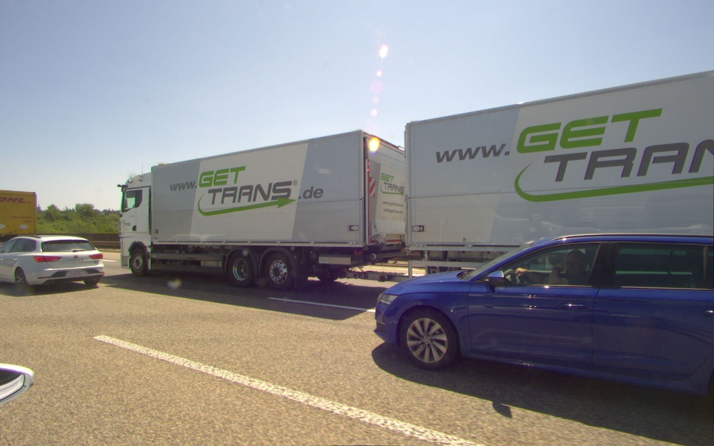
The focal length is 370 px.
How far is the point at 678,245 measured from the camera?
3089mm

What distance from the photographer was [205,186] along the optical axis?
1089cm

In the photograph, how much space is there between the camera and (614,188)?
5650mm

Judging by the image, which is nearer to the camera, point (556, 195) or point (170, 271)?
point (556, 195)

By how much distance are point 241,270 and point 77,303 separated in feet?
12.3

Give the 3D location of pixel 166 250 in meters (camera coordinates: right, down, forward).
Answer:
(-6.35, 0.66, 12.13)

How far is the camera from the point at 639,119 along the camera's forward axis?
217 inches

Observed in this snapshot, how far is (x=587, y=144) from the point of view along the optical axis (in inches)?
230

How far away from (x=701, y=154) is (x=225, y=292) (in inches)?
375

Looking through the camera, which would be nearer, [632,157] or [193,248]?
[632,157]

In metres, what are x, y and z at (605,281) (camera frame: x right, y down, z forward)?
(2.16, 0.43, 3.18)

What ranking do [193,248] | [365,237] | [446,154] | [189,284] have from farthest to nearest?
[193,248]
[189,284]
[365,237]
[446,154]

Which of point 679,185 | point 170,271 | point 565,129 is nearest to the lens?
point 679,185

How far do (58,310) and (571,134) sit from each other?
982cm

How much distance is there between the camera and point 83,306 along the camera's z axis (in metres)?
7.44

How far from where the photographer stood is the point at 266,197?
9.50 metres

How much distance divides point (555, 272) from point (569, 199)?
9.79 feet

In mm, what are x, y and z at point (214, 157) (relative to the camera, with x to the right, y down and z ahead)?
(-4127, -2011, 10554)

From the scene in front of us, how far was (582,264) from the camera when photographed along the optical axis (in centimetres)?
360

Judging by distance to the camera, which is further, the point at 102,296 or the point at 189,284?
the point at 189,284

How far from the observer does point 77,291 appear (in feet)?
30.9

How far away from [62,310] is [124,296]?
1.54m

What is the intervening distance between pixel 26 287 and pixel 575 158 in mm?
12907
